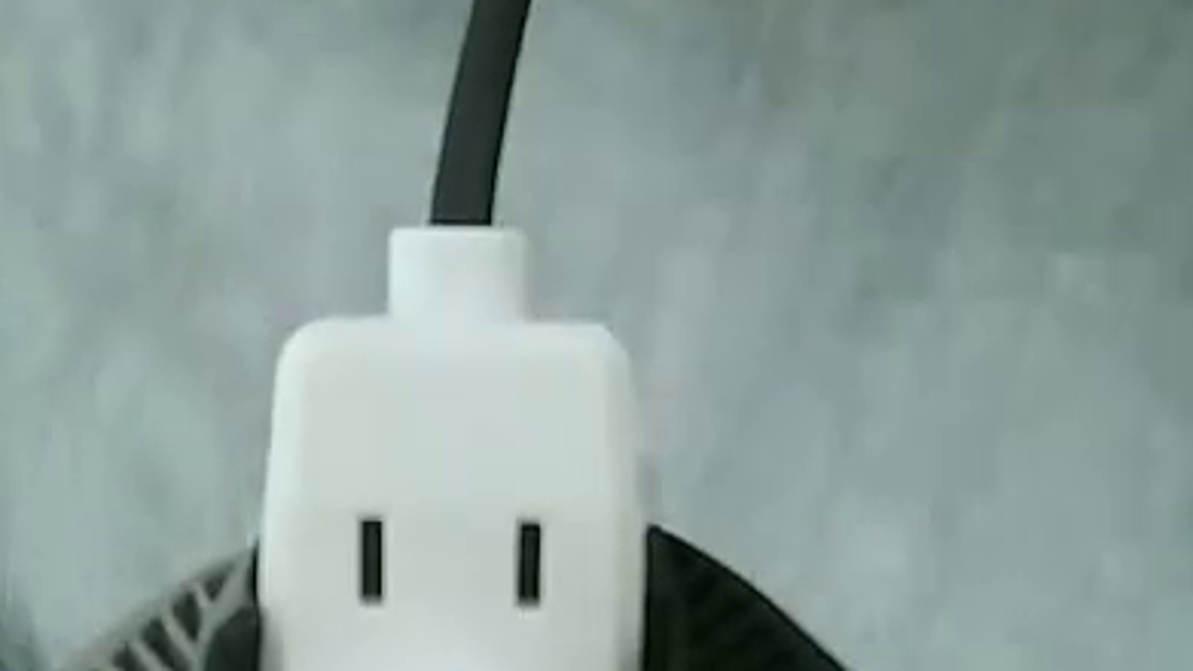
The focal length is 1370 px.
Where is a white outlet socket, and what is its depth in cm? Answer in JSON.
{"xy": [453, 642], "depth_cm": 11.6}
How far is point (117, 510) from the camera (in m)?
0.271
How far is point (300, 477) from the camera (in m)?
0.118
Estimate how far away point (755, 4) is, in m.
0.218
